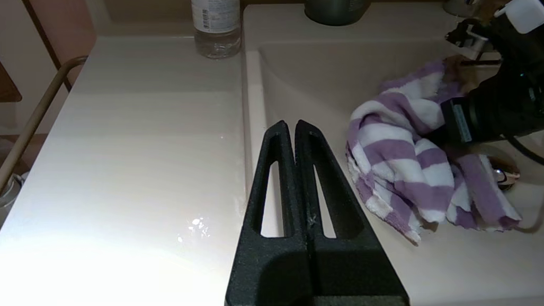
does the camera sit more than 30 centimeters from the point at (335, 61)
yes
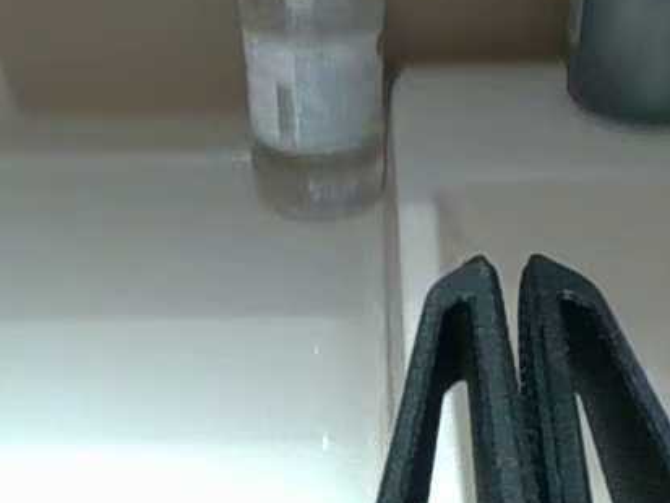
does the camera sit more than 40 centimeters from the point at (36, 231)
yes
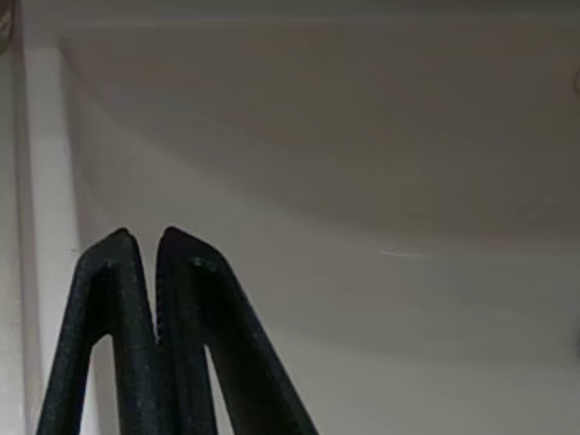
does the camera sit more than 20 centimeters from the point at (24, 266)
yes
